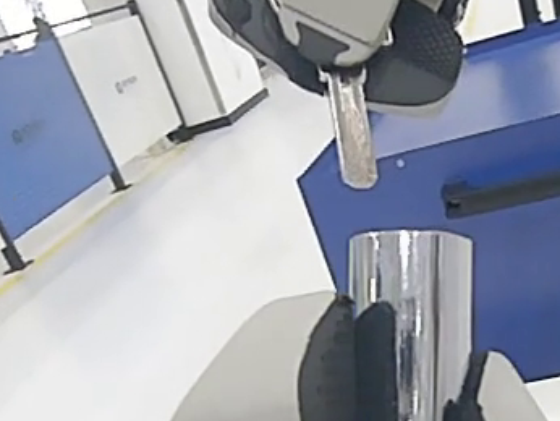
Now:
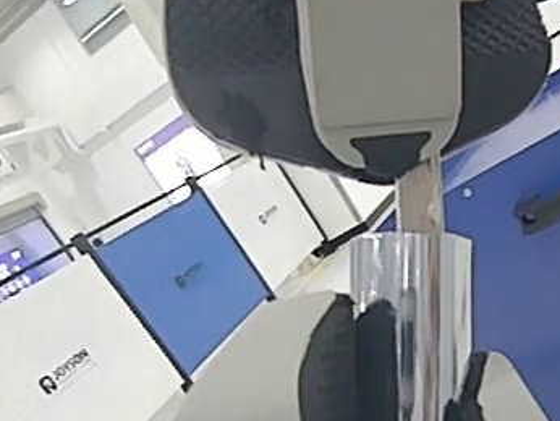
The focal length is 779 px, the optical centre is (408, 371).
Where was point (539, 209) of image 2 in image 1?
[465, 197]
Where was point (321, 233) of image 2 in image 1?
[179, 117]
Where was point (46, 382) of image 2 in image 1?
out of view
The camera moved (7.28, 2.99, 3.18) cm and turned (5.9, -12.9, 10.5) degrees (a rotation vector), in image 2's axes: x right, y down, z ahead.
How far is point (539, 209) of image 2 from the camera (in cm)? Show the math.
Match in image 1: (465, 197)
Lens distortion: small
Without the rotation = (465, 197) rotated by (-5.9, 12.9, -10.5) degrees = (617, 251)
Shift in x = 617 - 539 = 78 px
Pixels from centre = 617 - 408 = 209 px
Depth = (focal length · move right - pixels from centre · move ahead) / shift = (779 · 7.28 - 209 · 3.18) / 78 = (5671.12 - 664.62) / 78 = 5006.5 / 78 = 64.2 cm
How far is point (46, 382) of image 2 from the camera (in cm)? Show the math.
Match in image 1: out of view, so can't triangulate
Estimated depth ≈ 385.9 cm
